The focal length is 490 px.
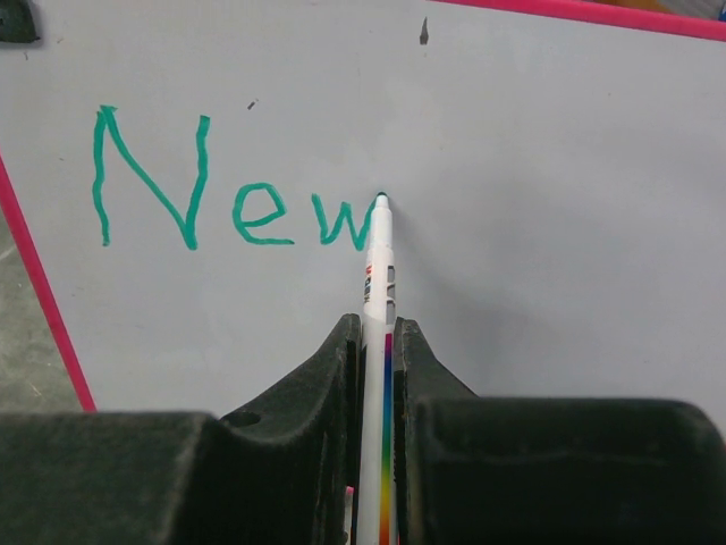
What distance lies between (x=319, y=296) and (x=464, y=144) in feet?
0.303

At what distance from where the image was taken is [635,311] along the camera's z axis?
24.3 centimetres

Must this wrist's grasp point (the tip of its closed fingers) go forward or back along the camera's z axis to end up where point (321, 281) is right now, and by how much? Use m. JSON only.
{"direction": "forward", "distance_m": 0.071}

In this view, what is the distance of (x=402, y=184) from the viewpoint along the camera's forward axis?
0.643 ft

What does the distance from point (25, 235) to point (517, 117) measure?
0.628 feet

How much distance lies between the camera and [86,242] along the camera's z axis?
198 millimetres

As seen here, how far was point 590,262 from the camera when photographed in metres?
0.224

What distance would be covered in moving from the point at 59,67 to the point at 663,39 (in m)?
0.203

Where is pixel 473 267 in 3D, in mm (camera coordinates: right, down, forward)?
(51, -2, 224)

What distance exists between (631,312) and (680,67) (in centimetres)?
12.3

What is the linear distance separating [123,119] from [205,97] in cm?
2.9

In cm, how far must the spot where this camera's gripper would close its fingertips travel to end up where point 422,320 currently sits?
9.5

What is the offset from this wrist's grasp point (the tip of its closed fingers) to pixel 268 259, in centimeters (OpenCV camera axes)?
(-4.6, -2.3, 6.1)

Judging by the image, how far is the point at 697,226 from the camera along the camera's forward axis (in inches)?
8.43

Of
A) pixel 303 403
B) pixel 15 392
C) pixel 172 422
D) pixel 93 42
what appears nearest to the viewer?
pixel 172 422

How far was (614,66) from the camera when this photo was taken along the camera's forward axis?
171mm

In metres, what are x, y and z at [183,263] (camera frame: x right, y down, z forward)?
(-0.073, -0.004, 0.206)

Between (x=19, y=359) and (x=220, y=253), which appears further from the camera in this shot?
(x=19, y=359)

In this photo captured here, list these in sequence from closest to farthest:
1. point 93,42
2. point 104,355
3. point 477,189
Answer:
point 93,42 → point 477,189 → point 104,355

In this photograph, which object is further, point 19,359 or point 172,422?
point 19,359

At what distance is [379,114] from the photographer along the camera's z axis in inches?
7.06

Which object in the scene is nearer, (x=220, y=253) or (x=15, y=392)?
(x=220, y=253)

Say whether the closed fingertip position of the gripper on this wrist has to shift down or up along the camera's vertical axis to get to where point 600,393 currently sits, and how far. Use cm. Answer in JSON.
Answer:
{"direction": "down", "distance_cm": 5.4}

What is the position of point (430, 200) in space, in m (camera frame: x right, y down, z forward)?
(0.028, -0.030, 0.202)

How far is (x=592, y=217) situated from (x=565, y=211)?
14 mm

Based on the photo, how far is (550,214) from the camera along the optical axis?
0.208 m

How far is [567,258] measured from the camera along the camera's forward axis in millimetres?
222
